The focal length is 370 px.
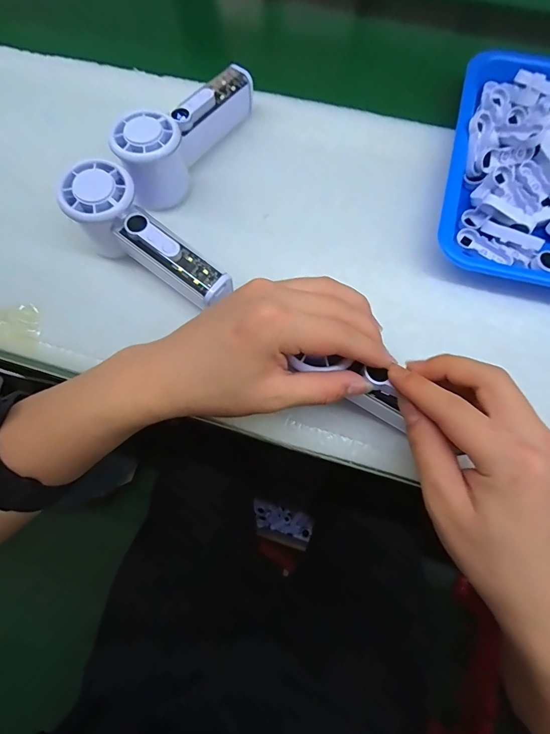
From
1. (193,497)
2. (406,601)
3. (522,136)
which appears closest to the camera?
(522,136)

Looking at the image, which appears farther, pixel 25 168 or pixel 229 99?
pixel 25 168

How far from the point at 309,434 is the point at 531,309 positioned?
0.707 ft

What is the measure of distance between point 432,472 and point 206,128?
343mm

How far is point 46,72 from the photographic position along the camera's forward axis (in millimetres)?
491

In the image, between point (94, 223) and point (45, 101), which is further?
point (45, 101)

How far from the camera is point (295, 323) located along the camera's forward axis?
0.654ft

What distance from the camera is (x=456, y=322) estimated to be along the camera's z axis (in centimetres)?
31.4

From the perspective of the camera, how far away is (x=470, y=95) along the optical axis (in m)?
0.36

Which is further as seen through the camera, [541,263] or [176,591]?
[176,591]

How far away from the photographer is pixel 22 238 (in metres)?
0.61

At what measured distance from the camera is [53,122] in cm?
53.4

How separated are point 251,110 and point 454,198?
0.711 feet

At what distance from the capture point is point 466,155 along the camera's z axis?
337 millimetres

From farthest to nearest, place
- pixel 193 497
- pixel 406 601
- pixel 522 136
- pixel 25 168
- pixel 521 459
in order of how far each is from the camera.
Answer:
1. pixel 25 168
2. pixel 193 497
3. pixel 406 601
4. pixel 522 136
5. pixel 521 459

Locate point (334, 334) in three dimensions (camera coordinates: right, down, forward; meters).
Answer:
(0.034, -0.019, 0.209)

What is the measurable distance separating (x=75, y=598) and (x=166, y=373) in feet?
2.21

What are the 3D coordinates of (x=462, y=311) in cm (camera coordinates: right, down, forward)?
(16.1, -4.7, 31.6)

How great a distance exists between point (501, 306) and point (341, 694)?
39.8 cm

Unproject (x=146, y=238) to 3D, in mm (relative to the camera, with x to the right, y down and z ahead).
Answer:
(-99, -99, 285)

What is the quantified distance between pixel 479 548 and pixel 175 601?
14.18 inches

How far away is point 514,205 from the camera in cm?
32.0

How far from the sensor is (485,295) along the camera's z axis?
1.040ft
